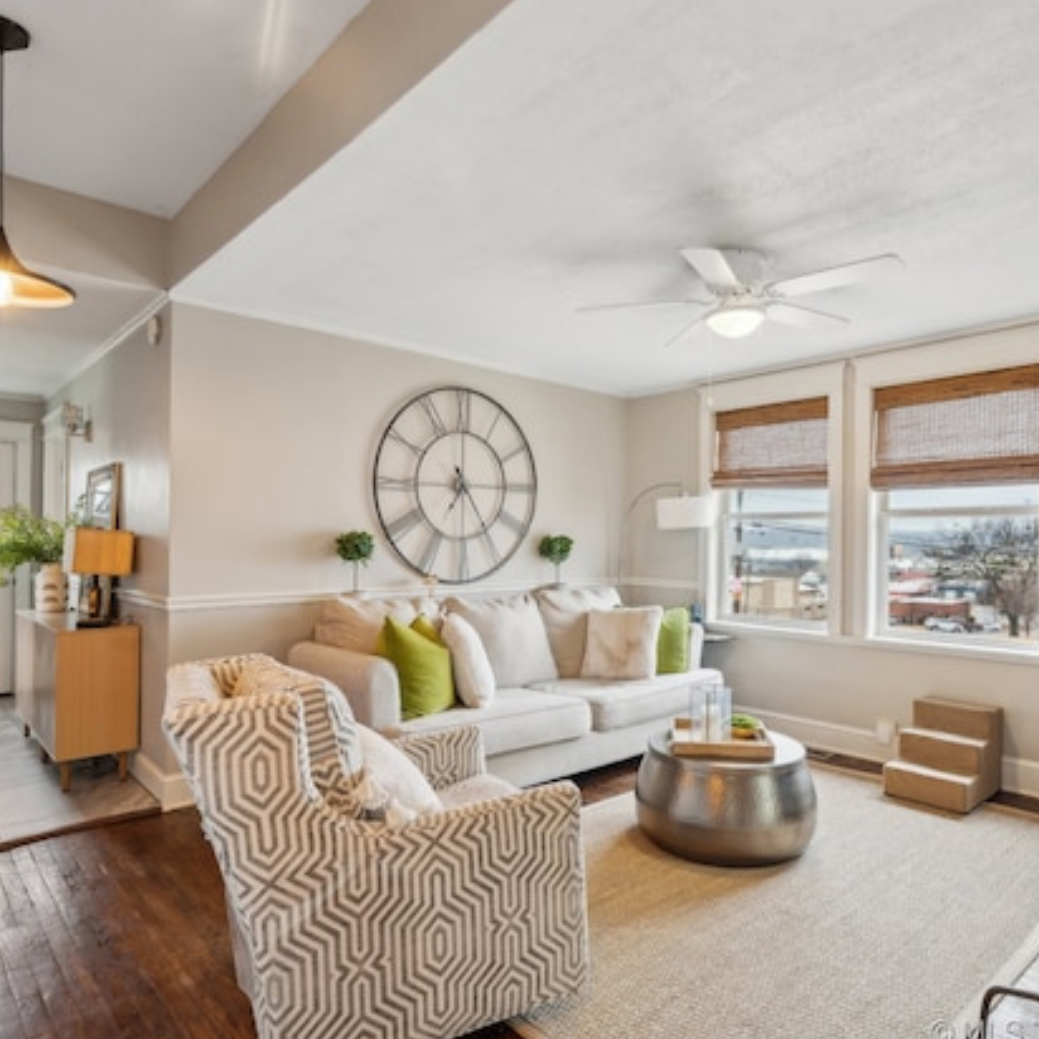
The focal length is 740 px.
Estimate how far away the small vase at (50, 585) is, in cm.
446.5
